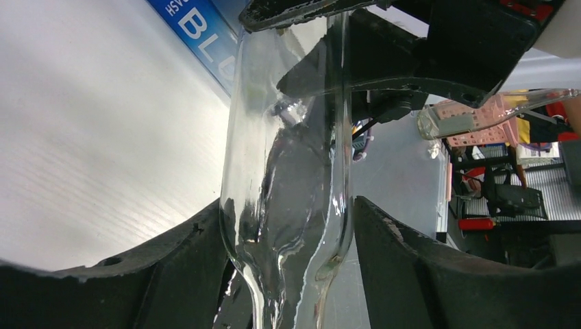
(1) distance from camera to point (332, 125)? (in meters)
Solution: About 0.139 m.
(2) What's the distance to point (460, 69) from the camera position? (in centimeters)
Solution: Looks like 16.6 cm.
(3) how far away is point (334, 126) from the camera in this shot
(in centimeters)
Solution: About 13.9 cm.
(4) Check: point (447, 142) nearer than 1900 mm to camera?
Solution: yes
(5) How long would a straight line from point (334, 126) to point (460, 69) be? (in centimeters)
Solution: My estimate is 8.8 cm.
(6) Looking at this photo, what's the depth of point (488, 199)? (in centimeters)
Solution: Roughly 306.7 cm.
